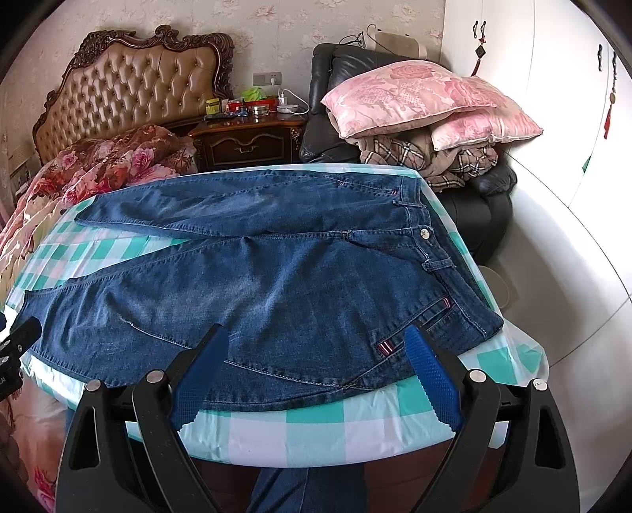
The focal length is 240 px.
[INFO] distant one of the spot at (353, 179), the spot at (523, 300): The spot at (523, 300).
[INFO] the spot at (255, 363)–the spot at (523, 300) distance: 1.049 metres.
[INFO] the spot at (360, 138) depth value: 0.683 metres.
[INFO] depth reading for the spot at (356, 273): 0.304 metres.
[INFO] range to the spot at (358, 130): 0.645 metres.
